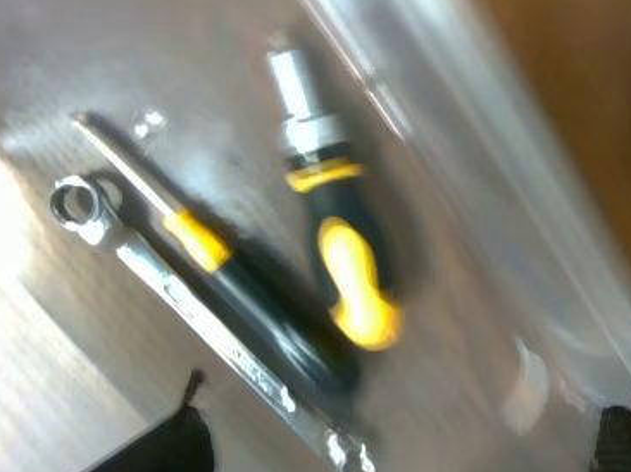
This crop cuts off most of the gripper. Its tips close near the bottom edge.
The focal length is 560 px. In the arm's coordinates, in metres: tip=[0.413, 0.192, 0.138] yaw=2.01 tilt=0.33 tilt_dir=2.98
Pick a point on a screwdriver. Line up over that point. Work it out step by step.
Screwdriver: pixel (354, 273)
Where the gripper would land: (339, 289)
Error right in the image ≈ 0.006 m
Error up in the image ≈ 0.006 m
Image right, in the arm's axes = (cos(yaw), sin(yaw)) = (cos(2.01), sin(2.01)) = (-0.425, 0.905)
Image up, in the arm's axes = (-sin(yaw), cos(yaw)) = (-0.905, -0.425)
Move = error right × image right + error up × image up = 0.006 × (-0.425, 0.905) + 0.006 × (-0.905, -0.425) = (-0.008, 0.003) m
Goal = tip + move = (0.413, 0.192) + (-0.008, 0.003) = (0.405, 0.195) m
Distance to move = √((-0.008)² + 0.003²) = 0.009 m
Lined up to begin with (within 0.02 m)? 0.009 < 0.02, so yes
